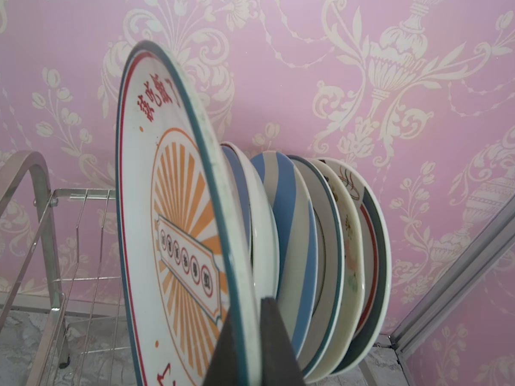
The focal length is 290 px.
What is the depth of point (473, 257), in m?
0.549
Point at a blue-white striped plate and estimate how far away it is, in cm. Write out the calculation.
Position in the image: (286, 191)
Edges: (276, 152), (308, 327)
Apparent span = √((308 − 276)² + (327 − 152)²) = 178 px
Real span ≈ 14.0 cm
Depth = focal length × real span ÷ apparent span = 290 × 14.0 ÷ 178 = 22.8 cm
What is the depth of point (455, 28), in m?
0.359
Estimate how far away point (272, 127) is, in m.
0.415
